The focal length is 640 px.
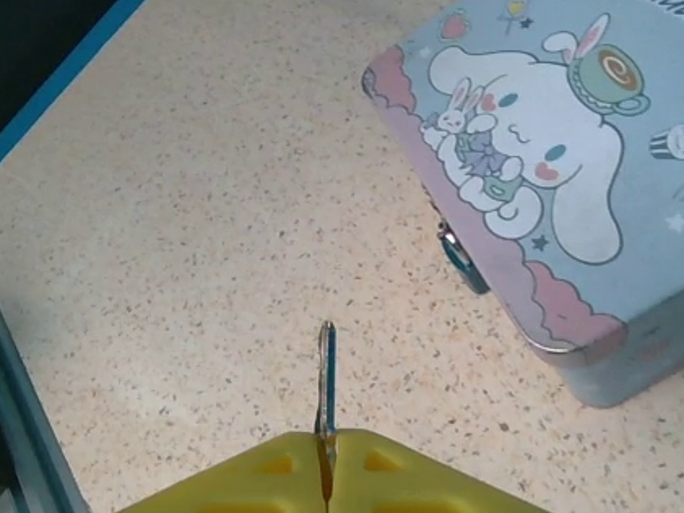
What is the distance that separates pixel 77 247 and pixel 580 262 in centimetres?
39.9

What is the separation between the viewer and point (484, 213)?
0.774ft

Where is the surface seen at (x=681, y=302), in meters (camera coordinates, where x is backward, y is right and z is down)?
(-0.197, 0.103, 0.014)

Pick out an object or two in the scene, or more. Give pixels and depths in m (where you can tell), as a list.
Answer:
- tin (610,158): 0.221 m
- key (325,383)
- padlock (458,255)

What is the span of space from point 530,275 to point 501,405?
8.5 centimetres

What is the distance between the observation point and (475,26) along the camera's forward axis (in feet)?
0.923

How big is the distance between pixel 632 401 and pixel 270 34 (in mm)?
376

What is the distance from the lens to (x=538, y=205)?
226 mm

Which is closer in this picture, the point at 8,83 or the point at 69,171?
the point at 69,171

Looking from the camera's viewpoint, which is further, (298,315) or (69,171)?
(69,171)

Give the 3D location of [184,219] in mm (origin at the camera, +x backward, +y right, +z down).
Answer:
(-440, -110, -26)

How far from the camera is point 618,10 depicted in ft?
0.811

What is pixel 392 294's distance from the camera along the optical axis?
1.083 ft

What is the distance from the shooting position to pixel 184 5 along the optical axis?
1.932 ft

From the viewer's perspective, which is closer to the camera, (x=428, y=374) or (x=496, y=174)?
(x=496, y=174)

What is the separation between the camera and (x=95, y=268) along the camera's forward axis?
46.4 cm

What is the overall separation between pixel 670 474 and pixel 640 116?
13.0 cm

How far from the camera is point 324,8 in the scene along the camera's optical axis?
0.476m
